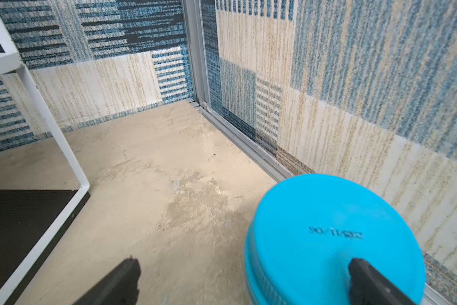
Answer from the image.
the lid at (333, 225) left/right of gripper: right
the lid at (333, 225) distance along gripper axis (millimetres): 30
